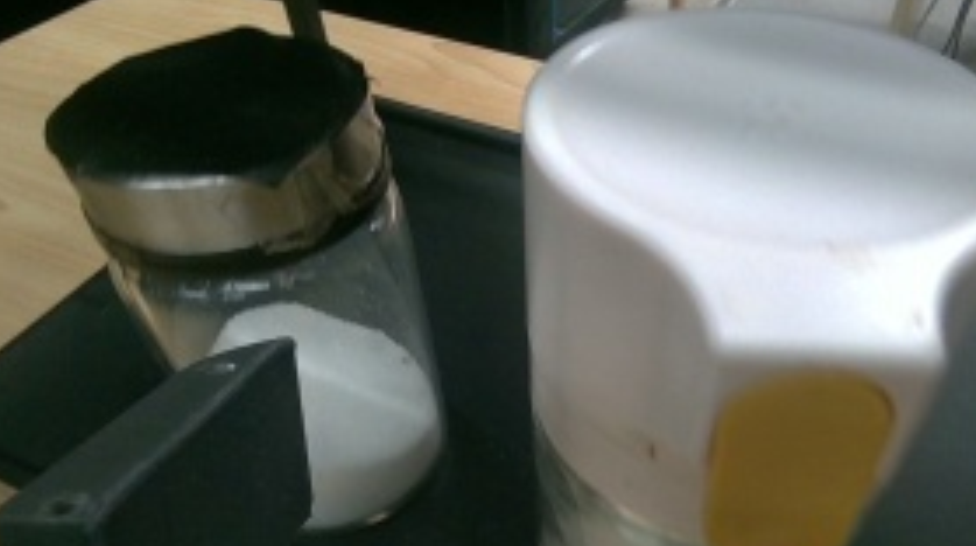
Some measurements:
Which horizontal direction should the broad white plastic pour lid be moved so that it is in the centre of the image, not off to one side?
Left.

Which direction, right or left, gets the spice jar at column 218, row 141 over to the broad white plastic pour lid?
Right.

Destination is the spice jar. Moving the broad white plastic pour lid there: closer to the camera or farther from the camera?
Farther.

Is the broad white plastic pour lid less than 3.5 in in width?
Yes.

